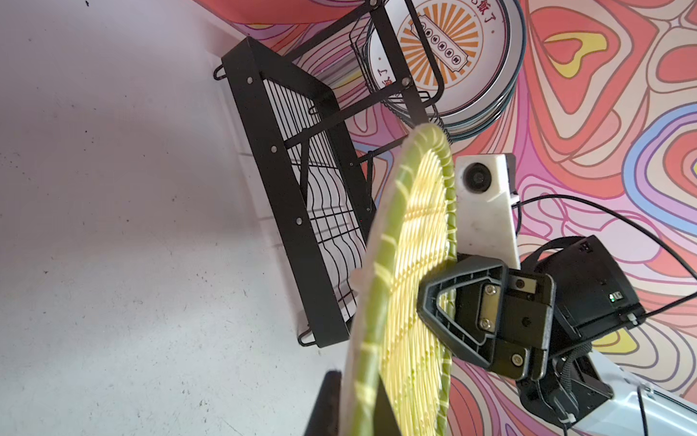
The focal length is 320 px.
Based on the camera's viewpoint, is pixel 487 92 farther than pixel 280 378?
Yes

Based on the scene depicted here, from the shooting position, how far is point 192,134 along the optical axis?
15.16 inches

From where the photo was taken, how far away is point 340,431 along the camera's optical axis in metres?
0.066

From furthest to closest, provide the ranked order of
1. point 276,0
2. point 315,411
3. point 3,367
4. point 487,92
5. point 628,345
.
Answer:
1. point 628,345
2. point 276,0
3. point 487,92
4. point 3,367
5. point 315,411

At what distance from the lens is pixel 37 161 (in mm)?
240

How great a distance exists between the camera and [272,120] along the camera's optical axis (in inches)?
16.49

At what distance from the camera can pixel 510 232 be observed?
239mm

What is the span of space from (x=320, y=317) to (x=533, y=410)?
23.4cm

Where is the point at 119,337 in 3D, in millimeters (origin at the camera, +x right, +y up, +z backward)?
(-175, -85, -250)

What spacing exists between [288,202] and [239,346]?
0.547ft

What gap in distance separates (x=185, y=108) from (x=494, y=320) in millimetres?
389

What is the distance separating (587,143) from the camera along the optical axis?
627 millimetres

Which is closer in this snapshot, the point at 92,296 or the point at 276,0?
the point at 92,296

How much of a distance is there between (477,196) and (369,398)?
20.5 centimetres

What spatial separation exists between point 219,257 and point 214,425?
149mm

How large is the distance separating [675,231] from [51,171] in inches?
34.47

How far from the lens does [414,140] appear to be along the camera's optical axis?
0.339ft

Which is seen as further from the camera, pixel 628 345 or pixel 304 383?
pixel 628 345

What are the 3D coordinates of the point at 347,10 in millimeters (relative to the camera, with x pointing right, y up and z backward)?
(-2, 402, -659)

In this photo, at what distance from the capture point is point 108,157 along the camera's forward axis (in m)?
0.286

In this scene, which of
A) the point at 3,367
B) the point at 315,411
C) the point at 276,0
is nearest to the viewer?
the point at 315,411

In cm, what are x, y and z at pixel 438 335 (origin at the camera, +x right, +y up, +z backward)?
(5.6, -6.7, -20.2)

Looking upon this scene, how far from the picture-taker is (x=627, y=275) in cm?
61.0
